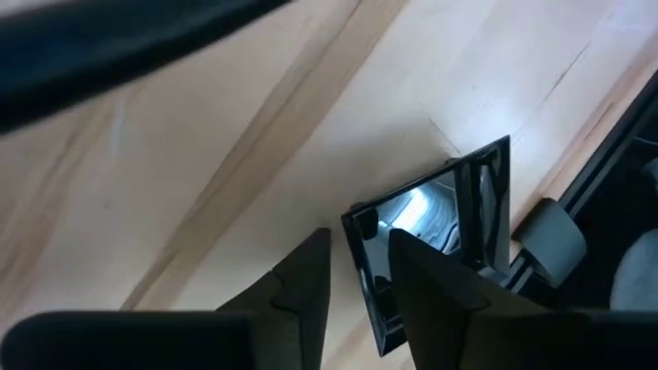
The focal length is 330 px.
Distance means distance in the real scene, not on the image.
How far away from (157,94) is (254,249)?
50 mm

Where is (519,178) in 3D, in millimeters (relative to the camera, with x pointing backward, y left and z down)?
(-143, -82, -4)

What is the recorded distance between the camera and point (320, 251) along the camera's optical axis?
0.09m

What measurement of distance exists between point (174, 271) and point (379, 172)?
2.70 inches

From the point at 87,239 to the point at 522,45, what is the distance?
0.481 feet

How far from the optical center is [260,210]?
0.318 ft

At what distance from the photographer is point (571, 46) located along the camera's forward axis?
128 millimetres

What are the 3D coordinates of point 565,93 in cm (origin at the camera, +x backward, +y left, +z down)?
(-13.7, -9.7, -4.0)

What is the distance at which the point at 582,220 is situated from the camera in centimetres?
17.1

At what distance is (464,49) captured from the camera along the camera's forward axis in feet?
0.35

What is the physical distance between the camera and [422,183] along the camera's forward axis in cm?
10.8

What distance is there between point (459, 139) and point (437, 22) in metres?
0.04

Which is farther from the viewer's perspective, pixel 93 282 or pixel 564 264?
pixel 564 264

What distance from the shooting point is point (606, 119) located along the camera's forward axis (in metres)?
0.15

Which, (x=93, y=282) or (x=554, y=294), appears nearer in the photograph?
(x=93, y=282)

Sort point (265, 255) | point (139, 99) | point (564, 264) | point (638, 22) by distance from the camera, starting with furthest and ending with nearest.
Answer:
point (564, 264), point (638, 22), point (265, 255), point (139, 99)

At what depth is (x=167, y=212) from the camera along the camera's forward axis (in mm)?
86
